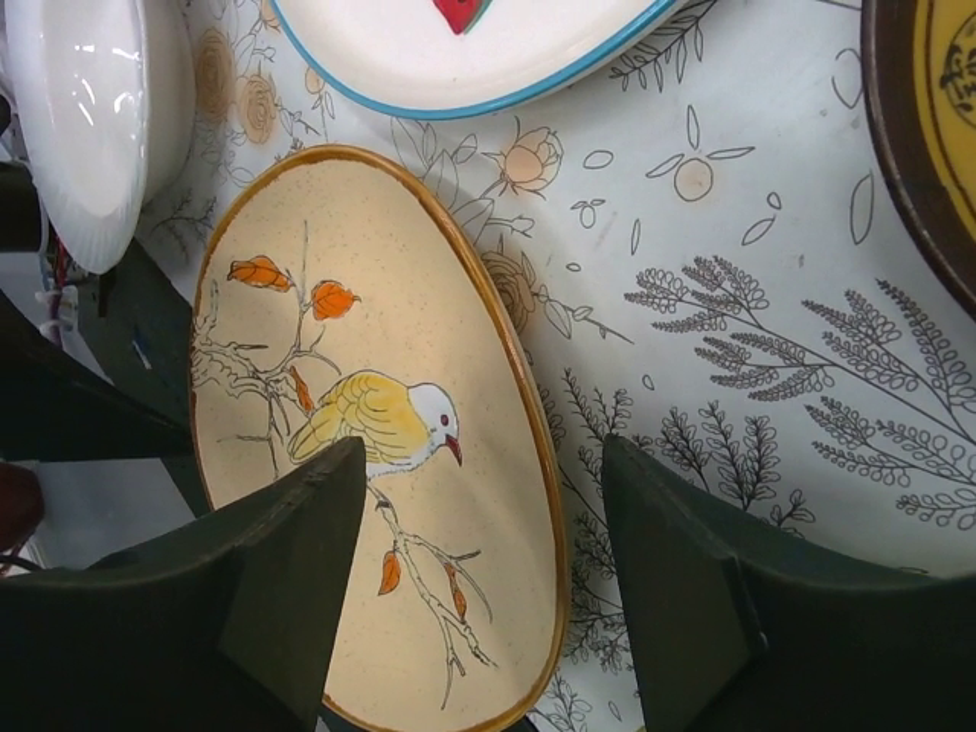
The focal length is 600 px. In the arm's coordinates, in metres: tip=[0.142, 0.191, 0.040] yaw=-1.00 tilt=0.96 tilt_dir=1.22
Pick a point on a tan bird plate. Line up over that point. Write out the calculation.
Tan bird plate: pixel (351, 319)
Going straight down, the gripper lands at: (518, 437)
Gap right in the picture: about -0.076 m
Gap up in the picture: about 0.028 m
Picture right, in the arm's axes = (cos(yaw), sin(yaw)) = (cos(-1.00), sin(-1.00)) = (0.540, -0.841)
Picture up, in the arm's axes = (-sin(yaw), cos(yaw)) = (0.841, 0.540)
Move = gap right * picture right + gap up * picture up = -0.076 * (0.540, -0.841) + 0.028 * (0.841, 0.540) = (-0.017, 0.079) m
New position = tip + move = (0.142, 0.191) + (-0.017, 0.079) = (0.125, 0.270) m
Distance to move = sqrt((-0.017)^2 + 0.079^2) = 0.081 m
Lined up to begin with (within 0.02 m)? 0.081 >= 0.02, so no
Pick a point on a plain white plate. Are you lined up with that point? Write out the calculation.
Plain white plate: pixel (391, 54)
Going straight down, the gripper lands at: (518, 437)
Gap right in the picture: about -0.049 m
Gap up in the picture: about 0.107 m
Picture right, in the arm's axes = (cos(yaw), sin(yaw)) = (cos(-1.00), sin(-1.00)) = (0.540, -0.841)
Picture up, in the arm's axes = (-sin(yaw), cos(yaw)) = (0.841, 0.540)
Move = gap right * picture right + gap up * picture up = -0.049 * (0.540, -0.841) + 0.107 * (0.841, 0.540) = (0.064, 0.099) m
New position = tip + move = (0.142, 0.191) + (0.064, 0.099) = (0.206, 0.290) m
Distance to move = sqrt(0.064^2 + 0.099^2) = 0.118 m
Lined up (within 0.02 m)? 0.118 >= 0.02, so no
